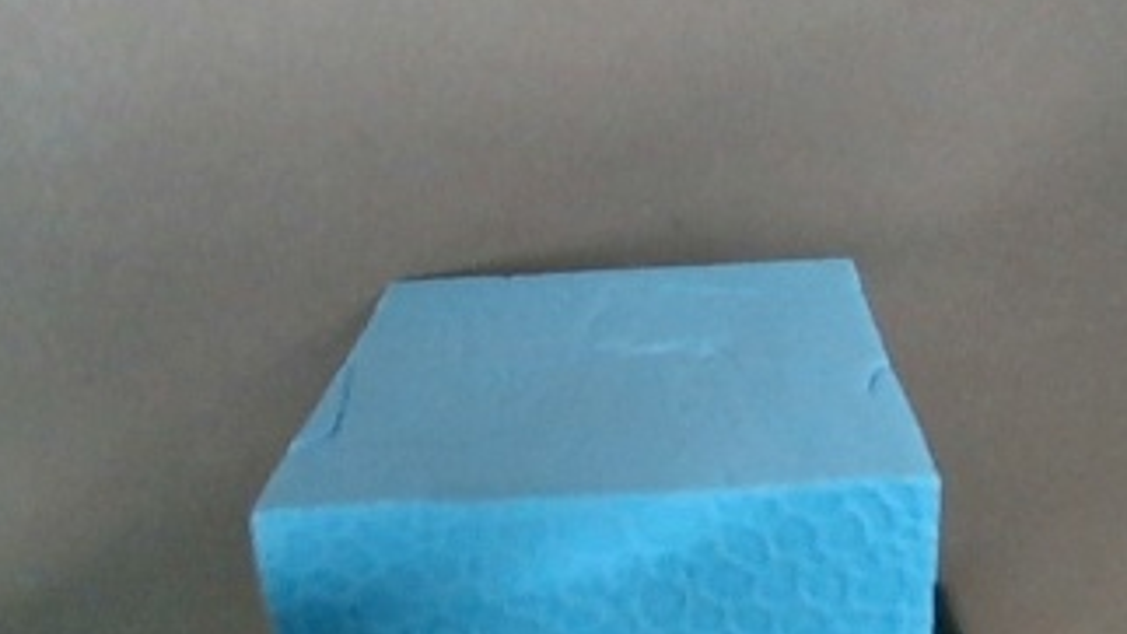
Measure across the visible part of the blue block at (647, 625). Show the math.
True size ~ 5.7 cm
Opposite edges: (274, 625), (929, 625)
Size in the image = 929 - 274 = 655 px
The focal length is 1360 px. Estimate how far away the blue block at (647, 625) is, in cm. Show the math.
Depth = focal length * true size / size in the image = 1360 * 5.7 / 655 = 11.8 cm
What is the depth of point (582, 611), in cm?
11.9
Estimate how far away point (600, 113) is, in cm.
16.7
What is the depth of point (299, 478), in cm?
12.0
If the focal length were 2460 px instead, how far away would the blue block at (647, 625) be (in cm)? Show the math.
Depth = focal length * true size / size in the image = 2460 * 5.7 / 655 = 21.4 cm
